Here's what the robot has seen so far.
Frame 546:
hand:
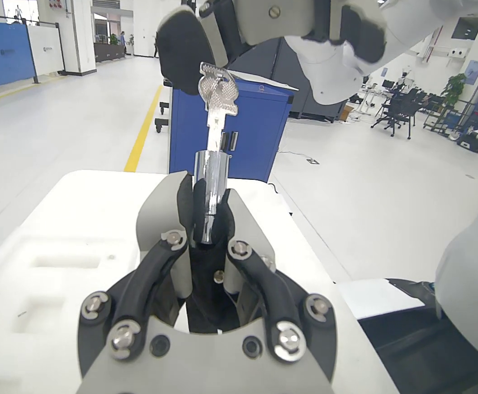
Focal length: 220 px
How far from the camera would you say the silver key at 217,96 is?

About 12.7 cm.

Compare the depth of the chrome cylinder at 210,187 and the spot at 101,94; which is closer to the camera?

The chrome cylinder at 210,187.

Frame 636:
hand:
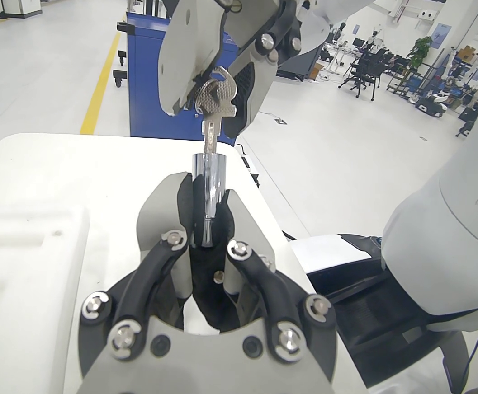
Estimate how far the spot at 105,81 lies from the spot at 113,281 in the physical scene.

About 270.1 cm.

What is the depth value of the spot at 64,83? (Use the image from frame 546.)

About 385.0 cm.

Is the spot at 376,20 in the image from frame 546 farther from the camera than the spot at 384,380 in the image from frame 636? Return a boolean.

False

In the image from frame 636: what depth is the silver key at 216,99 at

About 11.5 cm.

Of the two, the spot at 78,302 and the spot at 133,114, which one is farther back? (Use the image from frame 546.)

The spot at 133,114.

